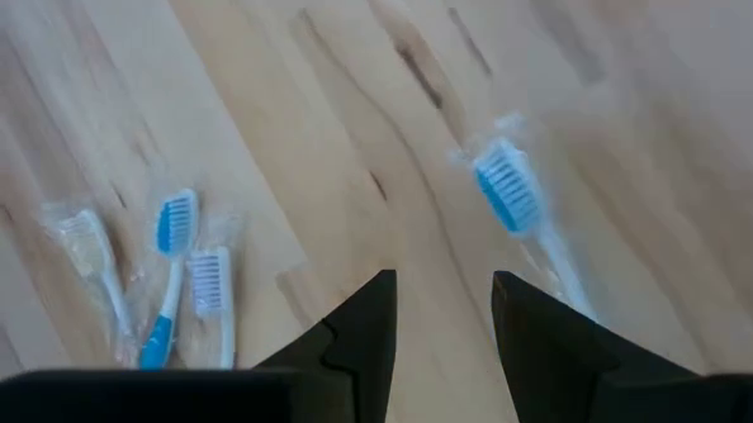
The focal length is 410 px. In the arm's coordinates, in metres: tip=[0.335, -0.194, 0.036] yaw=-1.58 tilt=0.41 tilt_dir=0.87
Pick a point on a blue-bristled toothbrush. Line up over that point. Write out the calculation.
Blue-bristled toothbrush: pixel (511, 188)
Spot straight below the gripper: (473, 255)
Error right in the picture ≈ 0.014 m
Error up in the picture ≈ 0.025 m
Picture right, in the arm's axes = (cos(yaw), sin(yaw)) = (cos(-1.58), sin(-1.58)) = (-0.009, -1.000)
Picture up, in the arm's axes = (-sin(yaw), cos(yaw)) = (1.000, -0.009)
Move = error right × picture right + error up × picture up = 0.014 × (-0.009, -1.000) + 0.025 × (1.000, -0.009) = (0.025, -0.014) m
Goal = tip + move = (0.335, -0.194) + (0.025, -0.014) = (0.360, -0.208) m
Distance to move = √(0.025² + (-0.014)²) = 0.029 m
Lined up before the move (within 0.02 m)? 0.029 ≥ 0.02, so no
